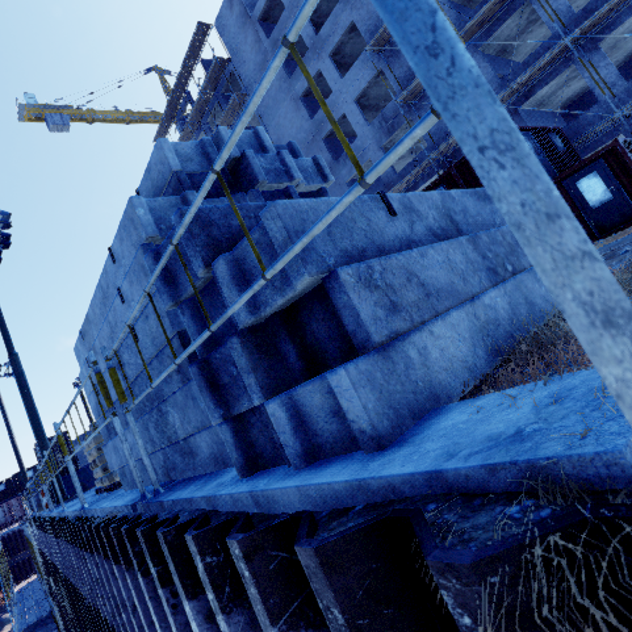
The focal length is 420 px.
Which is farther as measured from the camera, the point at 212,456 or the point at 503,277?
the point at 212,456

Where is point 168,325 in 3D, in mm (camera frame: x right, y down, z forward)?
(-1165, 64, 3278)

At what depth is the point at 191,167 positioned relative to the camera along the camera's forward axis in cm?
404

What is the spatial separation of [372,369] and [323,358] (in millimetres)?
384

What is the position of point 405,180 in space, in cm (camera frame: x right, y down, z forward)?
(544, -838, 2558)

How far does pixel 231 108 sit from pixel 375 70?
15340mm

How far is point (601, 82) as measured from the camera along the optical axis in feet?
62.3

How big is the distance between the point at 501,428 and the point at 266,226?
1.19 meters

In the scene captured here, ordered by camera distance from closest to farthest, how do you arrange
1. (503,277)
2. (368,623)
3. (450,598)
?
(450,598)
(368,623)
(503,277)

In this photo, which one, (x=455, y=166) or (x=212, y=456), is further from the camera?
(x=455, y=166)

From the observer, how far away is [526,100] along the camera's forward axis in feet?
69.8

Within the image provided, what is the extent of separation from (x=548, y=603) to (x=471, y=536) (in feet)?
0.56

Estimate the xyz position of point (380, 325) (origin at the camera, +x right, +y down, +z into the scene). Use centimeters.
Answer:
(27, 3, 183)

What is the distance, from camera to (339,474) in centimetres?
155

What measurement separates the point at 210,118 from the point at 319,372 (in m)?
46.9

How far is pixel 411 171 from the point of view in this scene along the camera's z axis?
2508 centimetres

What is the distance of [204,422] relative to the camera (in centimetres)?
325

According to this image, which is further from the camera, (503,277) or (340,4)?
(340,4)

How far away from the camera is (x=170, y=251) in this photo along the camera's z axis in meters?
2.21

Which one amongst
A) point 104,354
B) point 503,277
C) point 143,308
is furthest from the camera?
point 104,354

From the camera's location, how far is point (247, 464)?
2407 millimetres

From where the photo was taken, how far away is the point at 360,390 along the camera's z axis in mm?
1638

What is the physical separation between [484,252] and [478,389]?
44.5 inches
